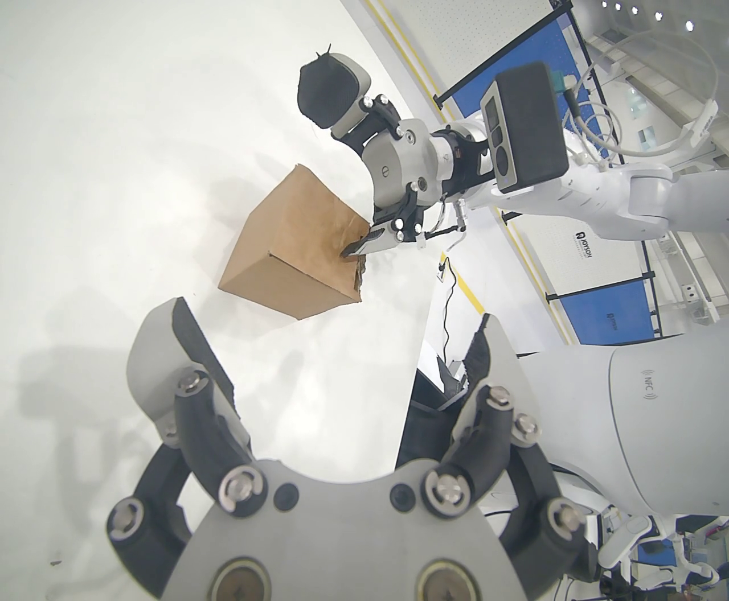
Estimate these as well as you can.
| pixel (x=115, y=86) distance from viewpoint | 183 mm |
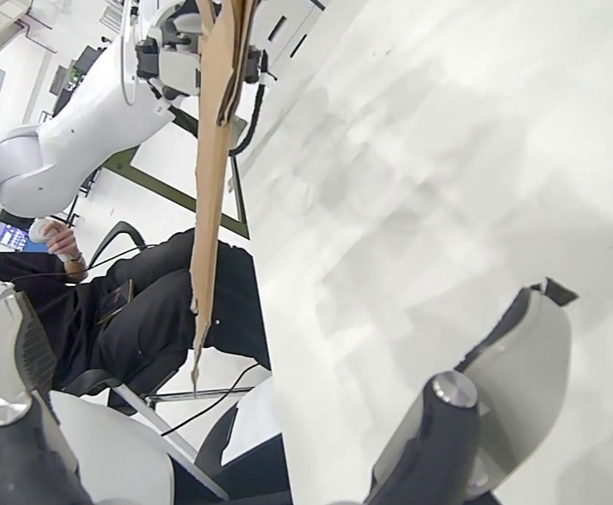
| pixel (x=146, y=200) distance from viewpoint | 3114 mm |
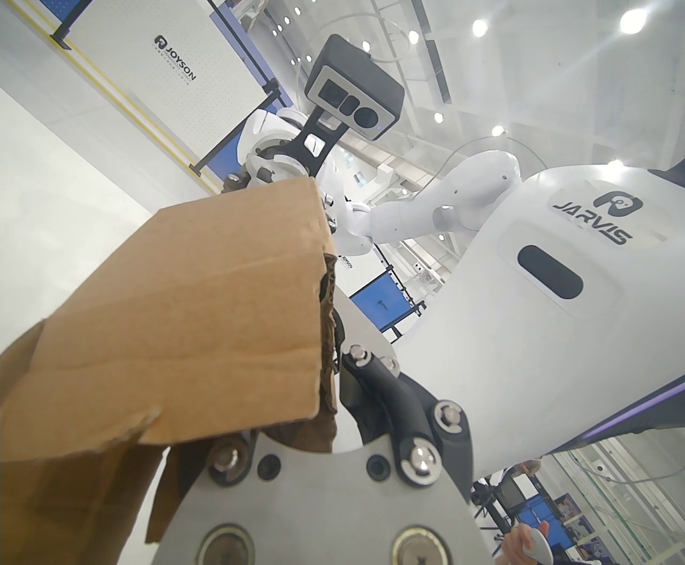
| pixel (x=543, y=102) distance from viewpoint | 3363 mm |
